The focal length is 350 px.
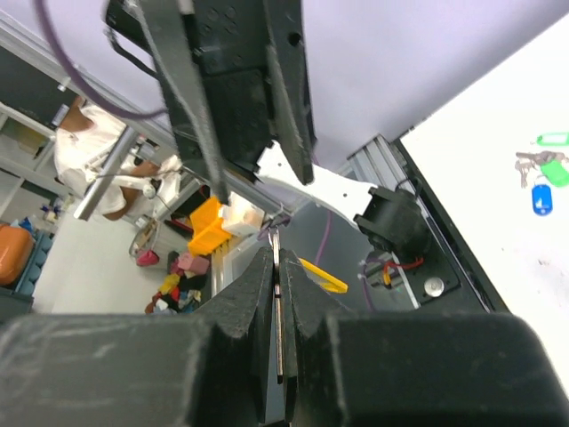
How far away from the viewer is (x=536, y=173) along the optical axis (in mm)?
511

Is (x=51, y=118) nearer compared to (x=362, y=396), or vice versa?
(x=362, y=396)

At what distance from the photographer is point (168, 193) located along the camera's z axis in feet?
4.531

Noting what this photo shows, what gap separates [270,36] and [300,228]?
66.3cm

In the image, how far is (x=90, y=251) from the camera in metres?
2.467

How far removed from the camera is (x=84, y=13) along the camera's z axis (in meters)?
0.528

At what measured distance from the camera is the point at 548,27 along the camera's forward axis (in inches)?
25.70

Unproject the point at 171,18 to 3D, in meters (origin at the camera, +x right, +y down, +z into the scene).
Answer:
(-0.057, -0.100, 0.178)

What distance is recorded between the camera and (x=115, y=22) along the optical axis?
254 millimetres

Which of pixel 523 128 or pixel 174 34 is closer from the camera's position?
pixel 174 34

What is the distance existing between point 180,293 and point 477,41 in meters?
2.326

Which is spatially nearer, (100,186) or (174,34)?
(174,34)

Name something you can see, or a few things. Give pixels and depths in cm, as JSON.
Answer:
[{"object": "blue tag", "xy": [540, 199], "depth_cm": 49.1}]

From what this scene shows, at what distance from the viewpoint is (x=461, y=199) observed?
576 mm

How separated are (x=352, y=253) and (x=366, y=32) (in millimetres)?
406

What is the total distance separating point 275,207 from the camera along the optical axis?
0.876m

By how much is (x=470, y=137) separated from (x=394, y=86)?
182 mm

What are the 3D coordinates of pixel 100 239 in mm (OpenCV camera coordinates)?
(-1358, 204, 2588)
